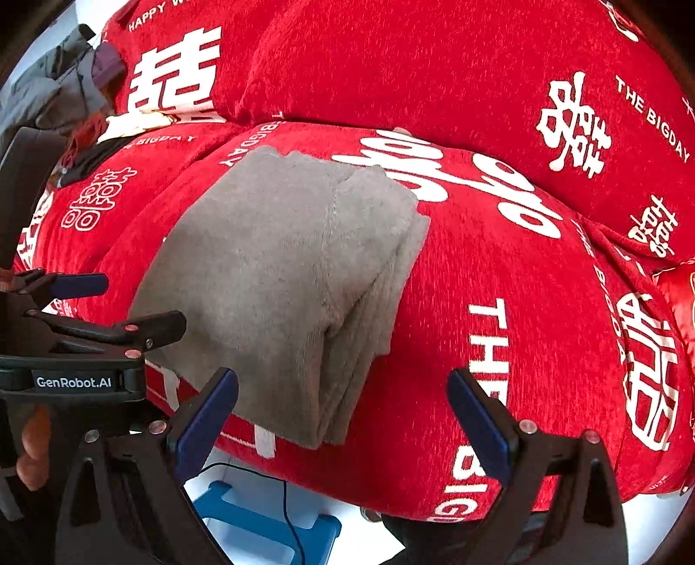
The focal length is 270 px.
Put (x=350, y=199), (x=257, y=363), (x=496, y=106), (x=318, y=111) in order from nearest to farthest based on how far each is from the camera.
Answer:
1. (x=257, y=363)
2. (x=350, y=199)
3. (x=496, y=106)
4. (x=318, y=111)

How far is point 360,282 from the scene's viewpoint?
0.176 m

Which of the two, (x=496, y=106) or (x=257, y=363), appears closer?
(x=257, y=363)

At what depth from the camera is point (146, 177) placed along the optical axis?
35.9 centimetres

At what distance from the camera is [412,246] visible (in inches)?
8.76

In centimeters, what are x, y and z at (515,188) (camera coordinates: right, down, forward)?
(28.8, -17.7, 34.7)

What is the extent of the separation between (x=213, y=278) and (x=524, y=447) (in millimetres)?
204

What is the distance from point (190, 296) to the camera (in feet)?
0.583

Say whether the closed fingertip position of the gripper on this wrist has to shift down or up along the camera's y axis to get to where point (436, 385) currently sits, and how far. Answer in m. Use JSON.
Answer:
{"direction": "down", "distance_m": 0.033}

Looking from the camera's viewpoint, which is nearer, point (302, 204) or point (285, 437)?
point (285, 437)

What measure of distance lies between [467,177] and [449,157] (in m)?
0.062

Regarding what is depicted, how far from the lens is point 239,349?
0.162m

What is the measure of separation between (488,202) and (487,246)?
0.099 m

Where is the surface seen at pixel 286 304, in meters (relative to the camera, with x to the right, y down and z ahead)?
(-0.035, 0.005, 0.168)

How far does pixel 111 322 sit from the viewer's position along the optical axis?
227 mm

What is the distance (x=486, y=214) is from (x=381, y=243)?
19.3cm

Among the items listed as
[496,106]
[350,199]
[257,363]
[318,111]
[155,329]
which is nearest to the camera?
[155,329]

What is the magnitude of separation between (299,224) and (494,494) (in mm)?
291

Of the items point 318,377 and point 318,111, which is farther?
point 318,111

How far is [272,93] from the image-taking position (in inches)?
15.49

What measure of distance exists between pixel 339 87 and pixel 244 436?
51.3cm

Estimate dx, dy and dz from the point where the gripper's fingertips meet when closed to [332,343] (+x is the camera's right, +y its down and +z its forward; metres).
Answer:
(-0.006, -0.007, 0.033)

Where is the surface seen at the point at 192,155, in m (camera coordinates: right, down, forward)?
(-0.283, -0.268, 0.403)

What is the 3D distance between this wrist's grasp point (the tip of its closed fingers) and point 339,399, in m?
0.040

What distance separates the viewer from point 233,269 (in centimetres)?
18.5

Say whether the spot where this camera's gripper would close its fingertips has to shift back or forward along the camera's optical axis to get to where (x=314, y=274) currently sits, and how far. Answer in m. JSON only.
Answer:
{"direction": "forward", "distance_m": 0.045}

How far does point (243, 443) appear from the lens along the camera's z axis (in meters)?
0.199
